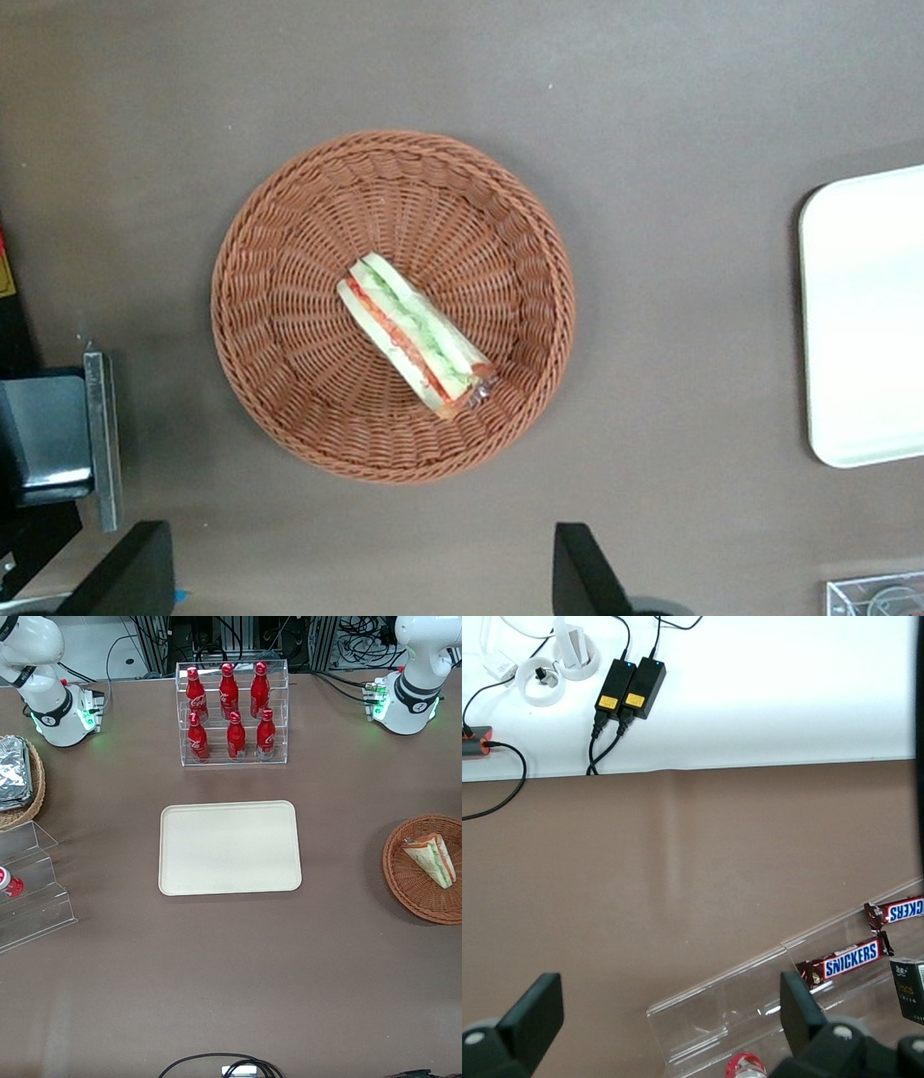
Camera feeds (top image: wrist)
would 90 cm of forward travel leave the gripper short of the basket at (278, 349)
no
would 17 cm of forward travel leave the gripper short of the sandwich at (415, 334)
yes
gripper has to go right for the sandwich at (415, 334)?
yes
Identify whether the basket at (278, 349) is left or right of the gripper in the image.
left
